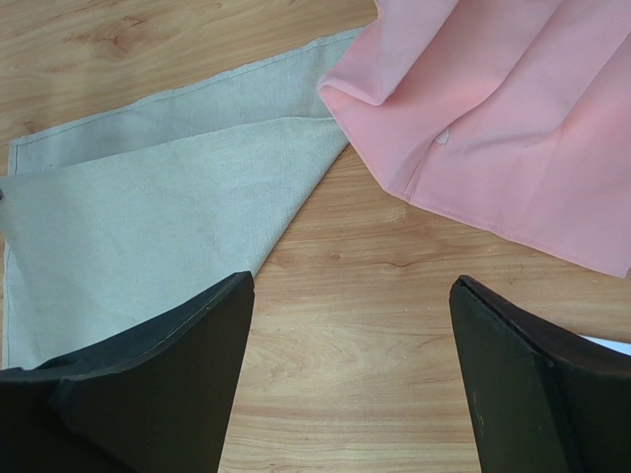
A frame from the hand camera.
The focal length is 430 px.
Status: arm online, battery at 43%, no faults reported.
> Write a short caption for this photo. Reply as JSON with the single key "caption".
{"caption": "Two pieces of fabric on a wooden surface, seen from above between a pair of black gripper fingers"}
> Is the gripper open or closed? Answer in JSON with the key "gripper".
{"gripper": "open"}
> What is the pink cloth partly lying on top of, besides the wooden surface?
The pale grey-blue cloth
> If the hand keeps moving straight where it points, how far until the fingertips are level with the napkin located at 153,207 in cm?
22.9 cm
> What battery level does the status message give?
The battery level is 43%.
